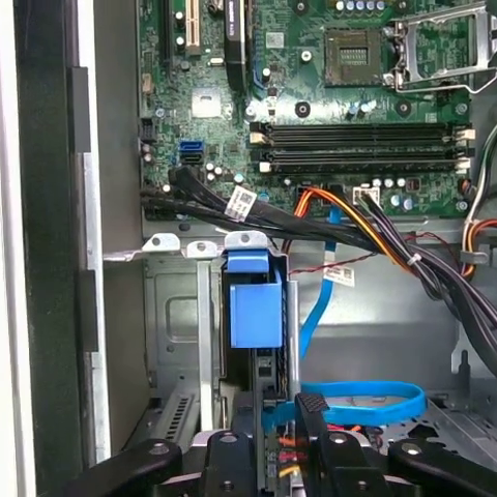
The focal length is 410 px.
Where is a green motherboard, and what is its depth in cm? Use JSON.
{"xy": [267, 121], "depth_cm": 30.4}
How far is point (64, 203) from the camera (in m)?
0.150
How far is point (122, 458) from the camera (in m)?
0.104
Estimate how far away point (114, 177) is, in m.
0.233
